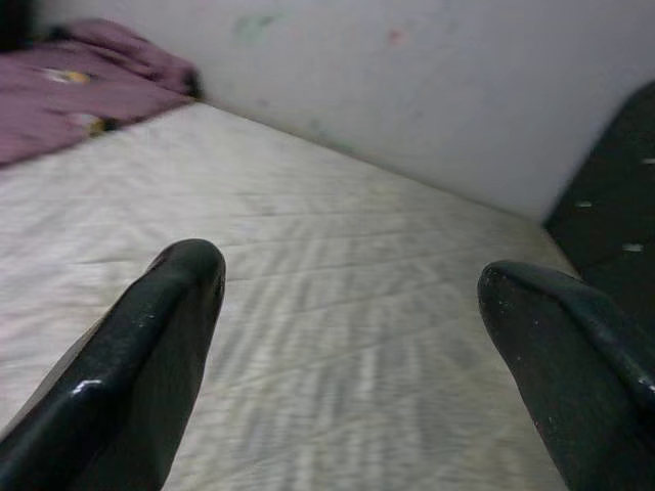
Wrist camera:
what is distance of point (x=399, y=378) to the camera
61.2 cm.
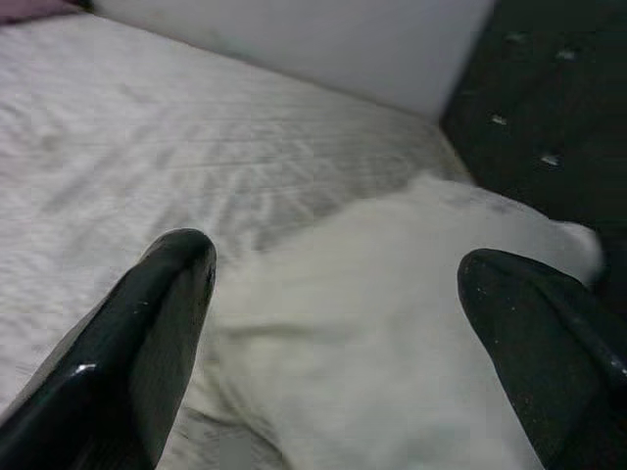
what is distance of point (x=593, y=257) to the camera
60.4 cm.
